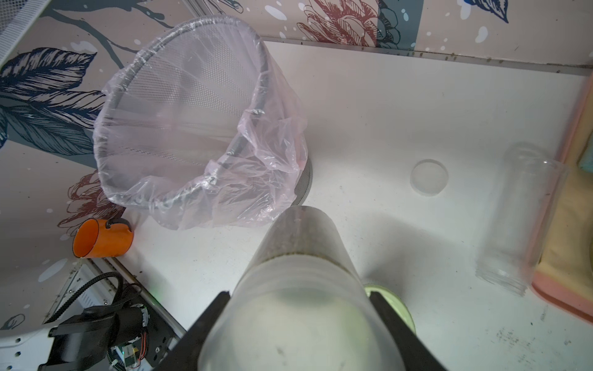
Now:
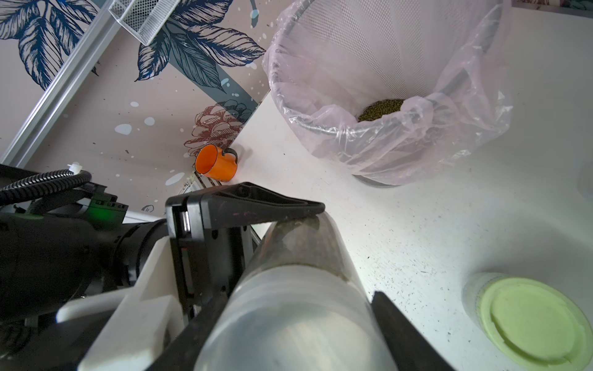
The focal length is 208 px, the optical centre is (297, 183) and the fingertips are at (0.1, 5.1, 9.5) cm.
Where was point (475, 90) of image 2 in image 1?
[255, 146]
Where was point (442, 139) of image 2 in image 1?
[271, 182]
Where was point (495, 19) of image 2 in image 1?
[262, 86]
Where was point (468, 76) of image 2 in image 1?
[245, 137]
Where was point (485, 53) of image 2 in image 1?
[259, 114]
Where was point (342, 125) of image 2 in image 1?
[152, 198]
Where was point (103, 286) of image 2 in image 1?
out of view
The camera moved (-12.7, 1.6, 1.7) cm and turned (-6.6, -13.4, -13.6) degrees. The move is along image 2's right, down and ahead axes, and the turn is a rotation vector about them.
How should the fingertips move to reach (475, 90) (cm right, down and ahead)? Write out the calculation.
Same point in image 1: (255, 146)
Lens distortion: small
Without the rotation = (255, 146) rotated by (6.6, 13.4, 13.6) degrees = (316, 118)
Parallax in x = 316 − 475 = -159 px
Pixels from centre = 316 − 297 = 19 px
Depth = (focal length × move right − pixels from centre × move ahead) / parallax = (208 × (-12.7) − 19 × 1.7) / (-159) = (-2641.6 − 32.3) / (-159) = -2673.9 / (-159) = 16.8 cm
Right of the camera ≈ 14.4 cm
Down from the camera ≈ -7.0 cm
Offset = (right, down, depth) − fingertips = (14.4, -7.0, 16.8) − (0.1, 5.1, 9.5) = (14.3, -12.1, 7.3) cm
If I closed now, would that point be between the fingertips? no
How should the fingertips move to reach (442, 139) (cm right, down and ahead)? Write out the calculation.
Same point in image 1: (271, 182)
Lens distortion: small
Without the rotation = (271, 182) rotated by (6.6, 13.4, 13.6) degrees = (323, 158)
Parallax in x = 323 − 442 = -119 px
Pixels from centre = 323 − 297 = 26 px
Depth = (focal length × move right − pixels from centre × move ahead) / parallax = (208 × (-12.7) − 26 × 1.7) / (-119) = (-2641.6 − 44.2) / (-119) = -2685.8 / (-119) = 22.6 cm
Right of the camera ≈ 15.8 cm
Down from the camera ≈ -4.4 cm
Offset = (right, down, depth) − fingertips = (15.8, -4.4, 22.6) − (0.1, 5.1, 9.5) = (15.7, -9.5, 13.1) cm
If I closed now, would that point be between the fingertips? no
